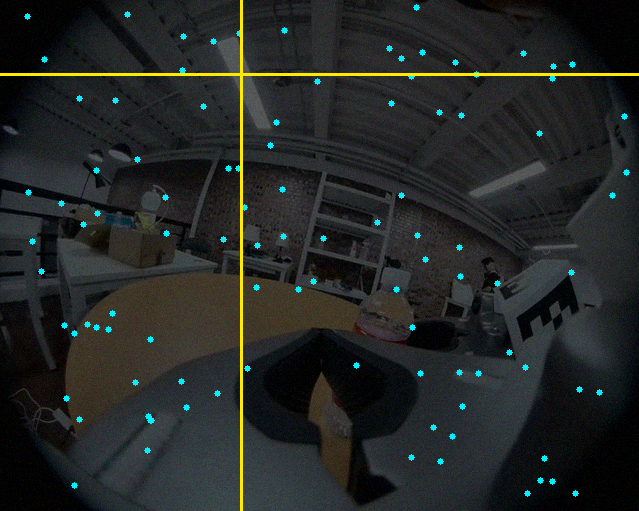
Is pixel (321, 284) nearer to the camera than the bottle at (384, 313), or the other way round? The bottle at (384, 313).
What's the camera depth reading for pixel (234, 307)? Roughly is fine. 0.4m.
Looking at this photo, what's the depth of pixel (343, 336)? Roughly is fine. 0.1m.
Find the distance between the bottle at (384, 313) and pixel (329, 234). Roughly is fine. 2.3m.
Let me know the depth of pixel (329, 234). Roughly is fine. 2.4m.
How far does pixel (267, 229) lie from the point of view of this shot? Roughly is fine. 2.4m.
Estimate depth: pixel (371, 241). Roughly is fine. 2.4m.
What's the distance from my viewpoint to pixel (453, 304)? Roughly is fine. 2.4m.
